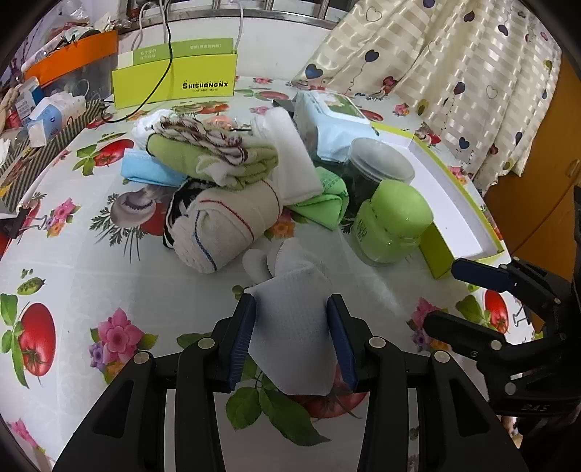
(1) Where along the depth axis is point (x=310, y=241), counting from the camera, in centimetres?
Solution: Somewhere near 18.7 centimetres.
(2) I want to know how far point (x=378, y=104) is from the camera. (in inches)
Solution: 20.2 inches from the camera.
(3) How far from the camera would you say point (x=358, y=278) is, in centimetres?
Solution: 17.4 centimetres, roughly.
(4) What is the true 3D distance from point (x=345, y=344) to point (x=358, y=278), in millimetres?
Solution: Around 103 millimetres, point to point.
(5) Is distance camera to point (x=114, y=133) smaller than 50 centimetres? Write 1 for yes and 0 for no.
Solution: 1
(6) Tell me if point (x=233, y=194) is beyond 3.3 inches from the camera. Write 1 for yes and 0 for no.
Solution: 1
